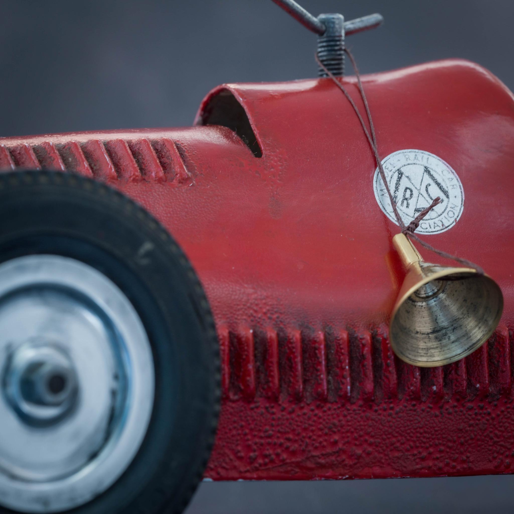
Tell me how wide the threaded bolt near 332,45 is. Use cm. 0.7 centimeters
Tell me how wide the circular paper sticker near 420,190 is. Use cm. 2.1 centimeters
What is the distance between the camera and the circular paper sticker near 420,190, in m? 0.215 meters
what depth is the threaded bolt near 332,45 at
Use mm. 254 millimeters
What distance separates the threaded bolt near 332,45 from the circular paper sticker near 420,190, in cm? 6.0 centimeters
